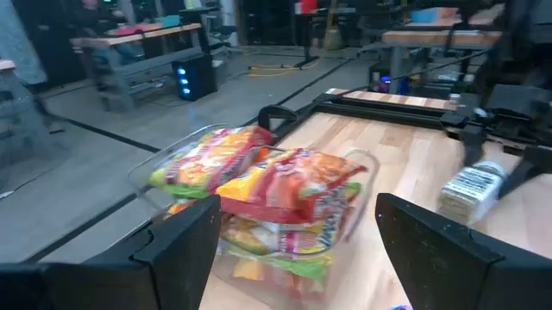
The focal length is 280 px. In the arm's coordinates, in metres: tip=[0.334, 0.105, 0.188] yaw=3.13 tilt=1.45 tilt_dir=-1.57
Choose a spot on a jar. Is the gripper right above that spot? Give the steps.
Jar: pixel (473, 186)
Where the gripper would land: below the picture
Offset right in the picture ≈ 0.223 m
Offset up in the picture ≈ 0.202 m
Picture right, in the arm's axes = (cos(yaw), sin(yaw)) = (cos(3.13), sin(3.13)) = (-1.000, 0.012)
Picture up, in the arm's axes = (-sin(yaw), cos(yaw)) = (-0.012, -1.000)
Move = offset right × picture right + offset up × picture up = 0.223 × (-1.000, 0.012) + 0.202 × (-0.012, -1.000) = (-0.225, -0.199) m
New position = tip + move = (0.334, 0.105) + (-0.225, -0.199) = (0.109, -0.094) m
Distance to move = √((-0.225)² + (-0.199)²) = 0.300 m
Lined up (within 0.02 m)? 0.300 ≥ 0.02, so no
